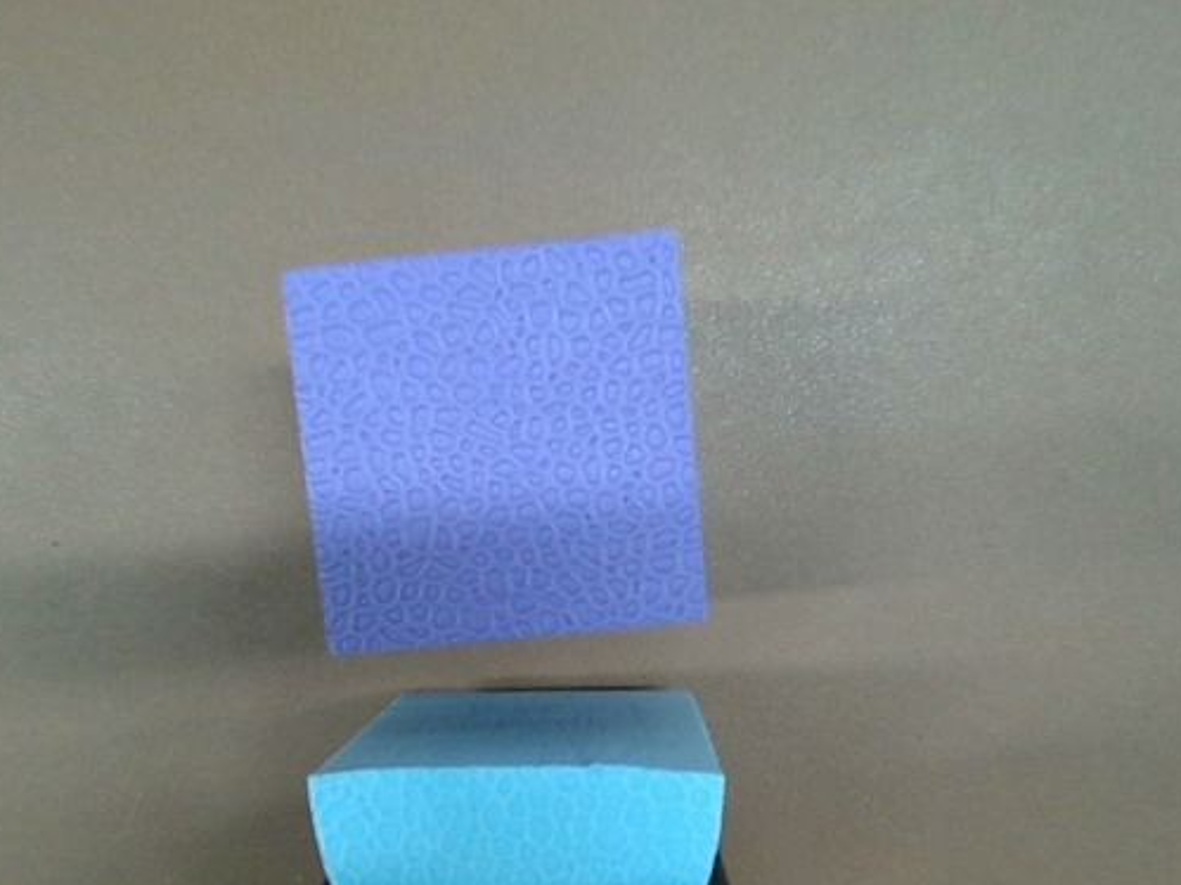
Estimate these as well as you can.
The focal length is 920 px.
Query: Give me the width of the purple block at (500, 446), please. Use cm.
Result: 5.6 cm
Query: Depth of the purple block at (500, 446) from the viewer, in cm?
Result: 13.0 cm
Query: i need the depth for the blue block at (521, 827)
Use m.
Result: 0.134 m
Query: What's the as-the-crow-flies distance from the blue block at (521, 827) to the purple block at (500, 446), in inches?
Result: 2.2 in
